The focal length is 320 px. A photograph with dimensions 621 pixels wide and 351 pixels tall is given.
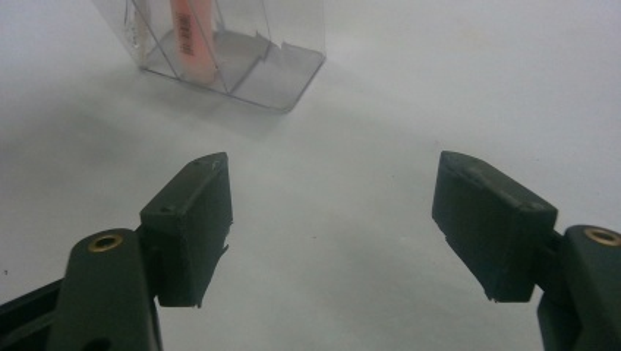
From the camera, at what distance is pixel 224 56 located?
17.2 cm

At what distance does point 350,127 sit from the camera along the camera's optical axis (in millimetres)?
182

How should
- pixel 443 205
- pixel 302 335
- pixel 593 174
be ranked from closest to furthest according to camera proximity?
pixel 443 205, pixel 302 335, pixel 593 174

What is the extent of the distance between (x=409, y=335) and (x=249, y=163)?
4.43 inches

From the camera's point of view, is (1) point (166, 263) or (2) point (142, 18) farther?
(2) point (142, 18)

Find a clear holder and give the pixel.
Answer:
(242, 66)

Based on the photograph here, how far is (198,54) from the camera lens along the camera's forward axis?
0.594 ft

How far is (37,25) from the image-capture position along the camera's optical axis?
0.269 meters

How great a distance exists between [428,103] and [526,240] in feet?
0.436

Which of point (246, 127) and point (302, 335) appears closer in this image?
point (302, 335)

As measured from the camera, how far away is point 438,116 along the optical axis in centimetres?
18.2

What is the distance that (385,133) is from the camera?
0.178 m

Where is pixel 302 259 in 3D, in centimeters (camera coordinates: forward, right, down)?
(14.5, -0.3, 3.8)

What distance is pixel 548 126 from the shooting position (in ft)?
0.564

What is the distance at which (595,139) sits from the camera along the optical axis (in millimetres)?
165

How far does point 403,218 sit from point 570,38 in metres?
0.176

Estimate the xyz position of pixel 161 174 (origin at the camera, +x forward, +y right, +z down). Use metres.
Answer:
(0.176, -0.082, 0.000)

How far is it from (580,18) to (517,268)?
23.7 centimetres
